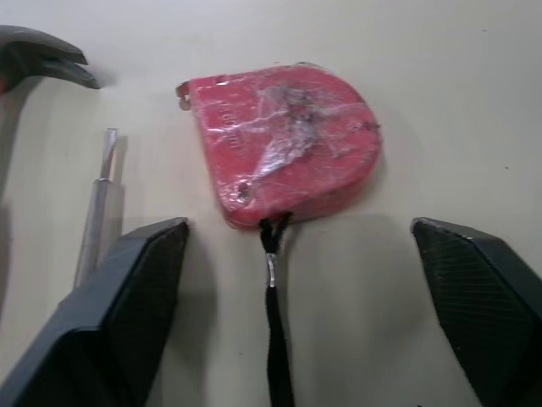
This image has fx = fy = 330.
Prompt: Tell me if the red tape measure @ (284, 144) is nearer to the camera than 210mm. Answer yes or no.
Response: yes

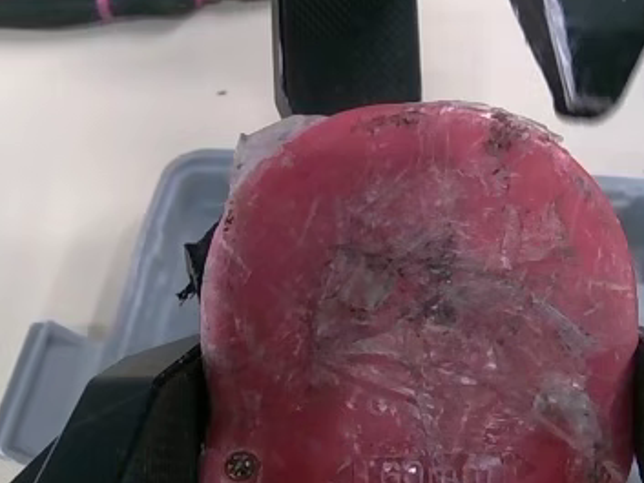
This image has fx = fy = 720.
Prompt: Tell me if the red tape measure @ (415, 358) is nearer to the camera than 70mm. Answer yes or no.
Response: no

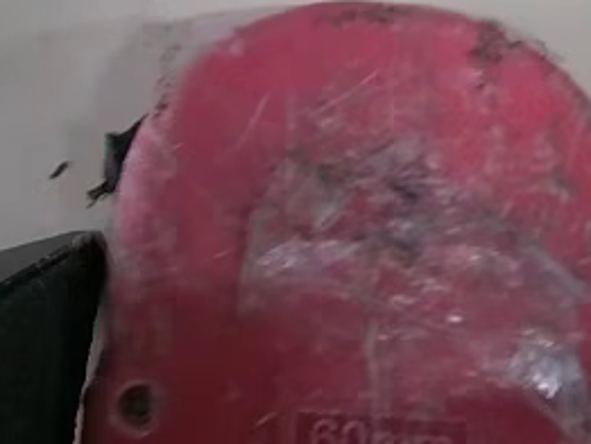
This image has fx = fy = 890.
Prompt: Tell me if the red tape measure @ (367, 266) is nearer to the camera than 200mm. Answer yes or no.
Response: yes

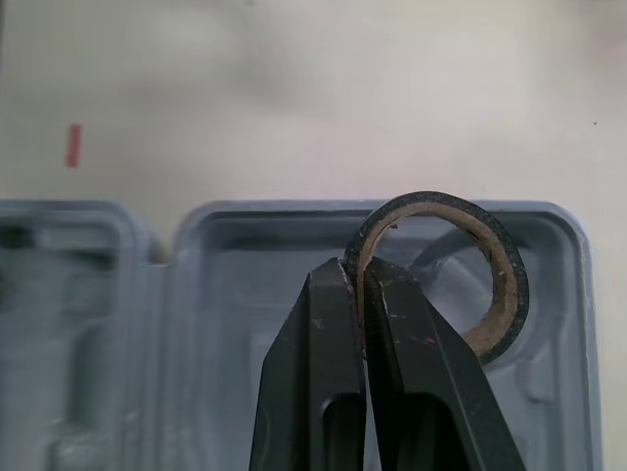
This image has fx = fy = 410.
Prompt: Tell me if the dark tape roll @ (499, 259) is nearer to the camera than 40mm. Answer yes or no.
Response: no

